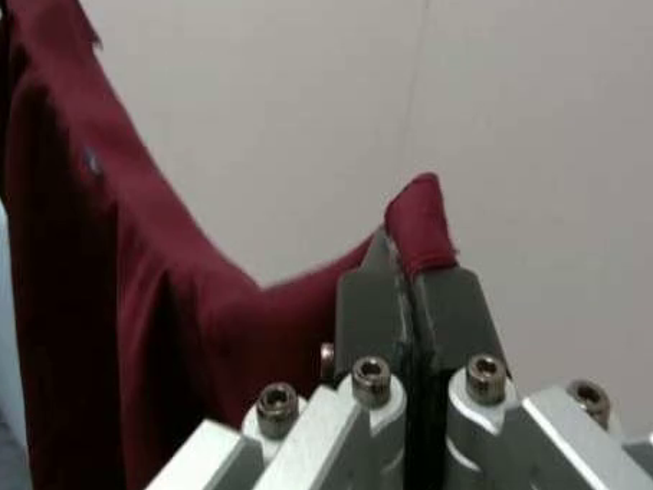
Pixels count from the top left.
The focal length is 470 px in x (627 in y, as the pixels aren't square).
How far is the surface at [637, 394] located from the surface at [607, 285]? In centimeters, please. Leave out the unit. 10.1
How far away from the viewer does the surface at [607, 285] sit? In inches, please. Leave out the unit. 21.1
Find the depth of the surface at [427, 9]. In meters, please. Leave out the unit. 0.670
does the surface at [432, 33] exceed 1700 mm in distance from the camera no
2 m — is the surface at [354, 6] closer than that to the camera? yes
